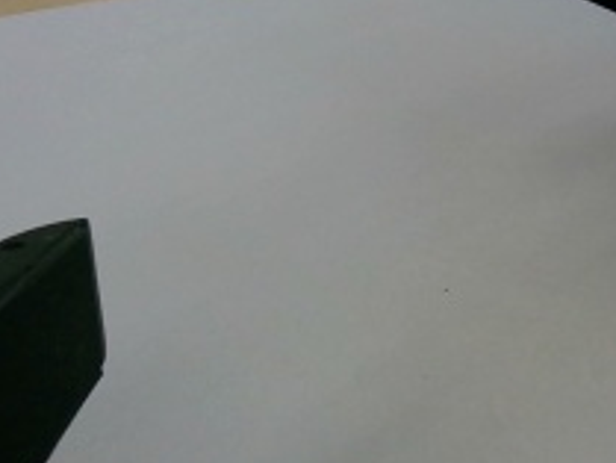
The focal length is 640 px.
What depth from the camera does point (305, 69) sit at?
0.418m

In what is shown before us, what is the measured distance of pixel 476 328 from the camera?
262 millimetres

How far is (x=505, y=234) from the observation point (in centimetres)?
31.0

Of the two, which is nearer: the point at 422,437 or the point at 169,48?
the point at 422,437

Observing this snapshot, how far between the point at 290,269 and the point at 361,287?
0.031 metres

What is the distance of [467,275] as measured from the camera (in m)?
0.285

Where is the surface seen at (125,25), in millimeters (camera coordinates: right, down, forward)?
(-124, -141, 438)

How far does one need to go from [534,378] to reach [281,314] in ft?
0.335

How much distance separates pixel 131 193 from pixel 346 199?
10.2 centimetres

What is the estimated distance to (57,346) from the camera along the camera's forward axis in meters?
0.076

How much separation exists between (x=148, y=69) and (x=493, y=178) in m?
0.217

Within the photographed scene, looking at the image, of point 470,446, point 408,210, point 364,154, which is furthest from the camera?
point 364,154

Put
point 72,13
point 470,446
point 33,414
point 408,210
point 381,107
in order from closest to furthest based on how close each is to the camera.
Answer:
point 33,414, point 470,446, point 408,210, point 381,107, point 72,13

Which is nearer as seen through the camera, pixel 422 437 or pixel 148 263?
pixel 422 437

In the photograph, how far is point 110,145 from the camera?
0.333 metres

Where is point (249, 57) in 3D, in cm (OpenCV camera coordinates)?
(-3.9, -11.6, 42.4)

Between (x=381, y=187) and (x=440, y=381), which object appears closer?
(x=440, y=381)

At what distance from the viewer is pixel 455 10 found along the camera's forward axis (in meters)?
0.528

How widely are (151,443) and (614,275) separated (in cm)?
21.5

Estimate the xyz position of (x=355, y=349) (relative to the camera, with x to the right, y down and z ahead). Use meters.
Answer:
(0.019, 0.045, 0.249)

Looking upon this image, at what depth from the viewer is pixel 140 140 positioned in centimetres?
34.0

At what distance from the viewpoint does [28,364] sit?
0.235 ft

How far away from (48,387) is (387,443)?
16.5 cm
